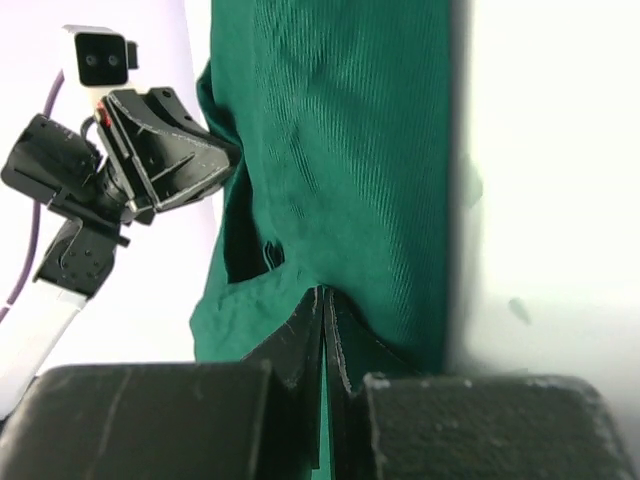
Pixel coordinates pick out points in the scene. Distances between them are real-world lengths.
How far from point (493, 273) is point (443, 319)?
28 millimetres

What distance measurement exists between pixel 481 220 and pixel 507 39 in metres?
0.032

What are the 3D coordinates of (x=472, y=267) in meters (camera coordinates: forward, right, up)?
(0.084, 0.031, -0.005)

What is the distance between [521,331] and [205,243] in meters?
0.716

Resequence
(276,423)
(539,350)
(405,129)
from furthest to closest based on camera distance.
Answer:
1. (405,129)
2. (539,350)
3. (276,423)

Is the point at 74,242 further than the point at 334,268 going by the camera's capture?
Yes

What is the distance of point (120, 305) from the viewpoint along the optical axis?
2.428ft

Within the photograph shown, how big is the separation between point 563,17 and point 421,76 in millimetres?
33

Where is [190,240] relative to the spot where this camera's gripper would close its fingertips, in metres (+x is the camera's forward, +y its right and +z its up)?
(0.575, -0.252, 0.029)

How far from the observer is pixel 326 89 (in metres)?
0.105

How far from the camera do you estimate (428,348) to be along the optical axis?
0.340 feet

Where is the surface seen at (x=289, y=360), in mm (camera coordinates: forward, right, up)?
(79, -8, -23)

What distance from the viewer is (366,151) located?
0.100m

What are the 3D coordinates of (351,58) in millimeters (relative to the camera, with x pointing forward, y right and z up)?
(95, 6, 46)

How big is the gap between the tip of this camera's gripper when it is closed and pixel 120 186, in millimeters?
283

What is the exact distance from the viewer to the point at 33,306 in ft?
1.294

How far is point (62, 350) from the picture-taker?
2.440 feet

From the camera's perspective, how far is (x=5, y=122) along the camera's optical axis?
21.18 inches

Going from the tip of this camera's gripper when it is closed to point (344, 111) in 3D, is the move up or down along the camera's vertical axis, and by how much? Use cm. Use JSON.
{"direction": "up", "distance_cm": 5.3}

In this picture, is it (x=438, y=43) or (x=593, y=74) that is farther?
(x=438, y=43)

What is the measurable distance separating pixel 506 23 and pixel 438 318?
0.219ft

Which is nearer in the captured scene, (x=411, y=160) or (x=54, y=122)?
(x=411, y=160)

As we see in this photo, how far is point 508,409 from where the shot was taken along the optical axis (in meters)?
0.031

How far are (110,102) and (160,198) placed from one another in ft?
0.275

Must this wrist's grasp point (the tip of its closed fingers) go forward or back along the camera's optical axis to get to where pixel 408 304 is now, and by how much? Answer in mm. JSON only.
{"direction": "back", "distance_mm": 48}

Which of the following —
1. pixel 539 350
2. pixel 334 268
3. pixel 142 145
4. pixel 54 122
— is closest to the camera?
pixel 539 350

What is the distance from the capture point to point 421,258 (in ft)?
0.322
